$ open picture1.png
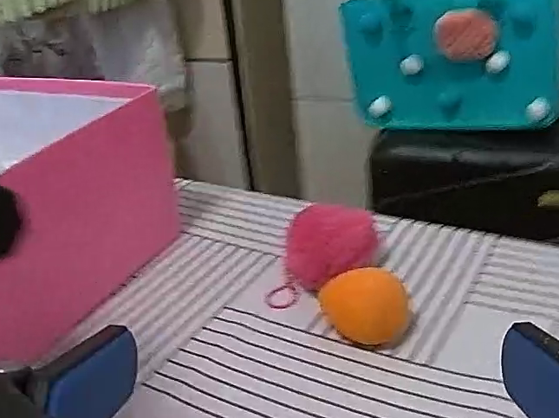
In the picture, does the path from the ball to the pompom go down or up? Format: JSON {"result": "up"}
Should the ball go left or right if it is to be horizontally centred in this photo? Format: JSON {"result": "left"}
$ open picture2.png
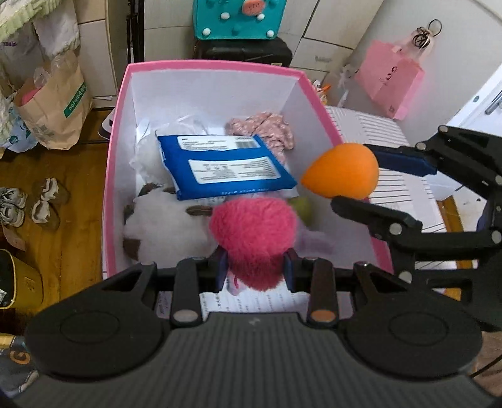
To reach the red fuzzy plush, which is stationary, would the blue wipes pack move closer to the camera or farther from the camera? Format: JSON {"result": "closer"}
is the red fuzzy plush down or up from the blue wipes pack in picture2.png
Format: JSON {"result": "down"}
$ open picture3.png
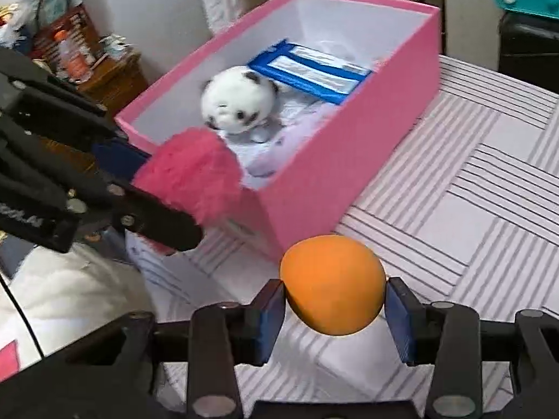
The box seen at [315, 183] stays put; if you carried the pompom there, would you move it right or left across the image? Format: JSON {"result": "right"}
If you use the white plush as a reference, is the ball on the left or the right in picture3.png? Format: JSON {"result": "right"}
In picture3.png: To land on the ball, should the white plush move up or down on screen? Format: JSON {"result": "down"}
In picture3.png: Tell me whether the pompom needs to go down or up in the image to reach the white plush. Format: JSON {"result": "up"}
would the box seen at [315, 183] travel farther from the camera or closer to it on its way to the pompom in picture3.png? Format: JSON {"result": "closer"}
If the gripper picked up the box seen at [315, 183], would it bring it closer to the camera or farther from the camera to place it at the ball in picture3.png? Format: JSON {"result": "closer"}
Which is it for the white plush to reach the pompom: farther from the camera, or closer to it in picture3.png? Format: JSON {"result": "closer"}
